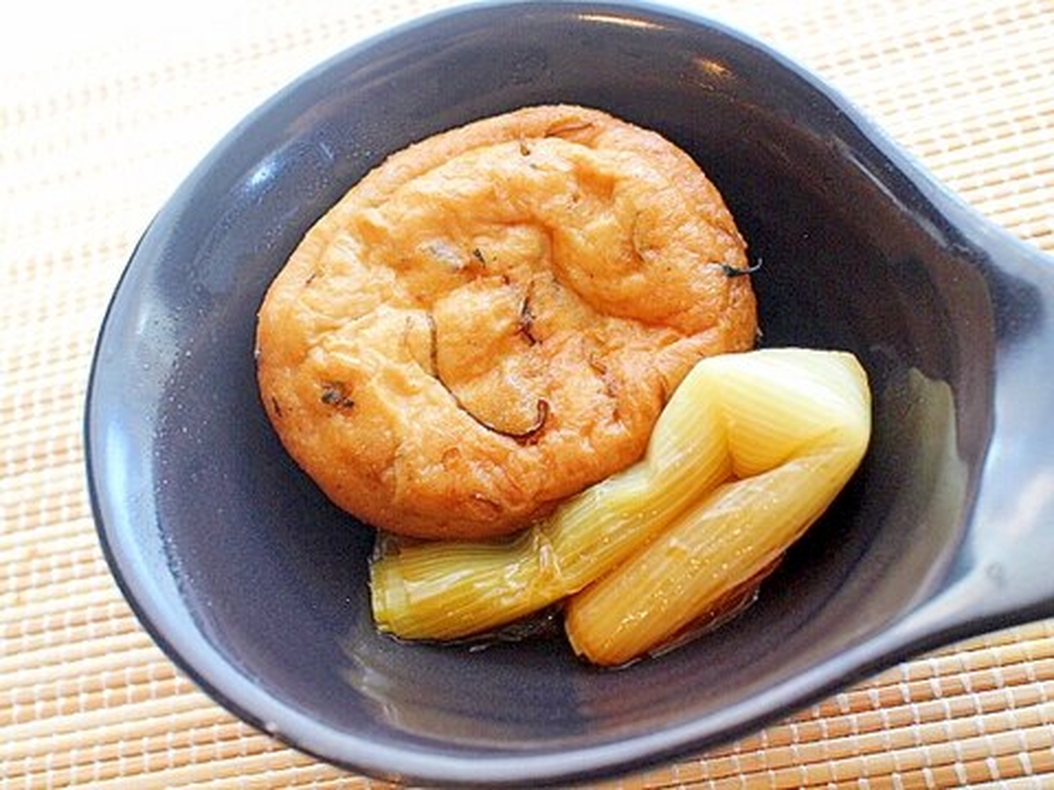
The real width of the fried tofu patty at (x=499, y=321) is roughly 7.8 centimeters.
Judging from the image, the cooked vegetable at (x=657, y=516) is about 7.7 centimeters long.
Relative to the camera, the cooked vegetable at (x=657, y=516) sits at a depth of 28.5 centimeters.
The fried tofu patty at (x=499, y=321) sits 30.0 centimeters from the camera.
The straight-line distance between the fried tofu patty at (x=499, y=321) and the cooked vegetable at (x=657, y=516) is 4.1 centimeters.
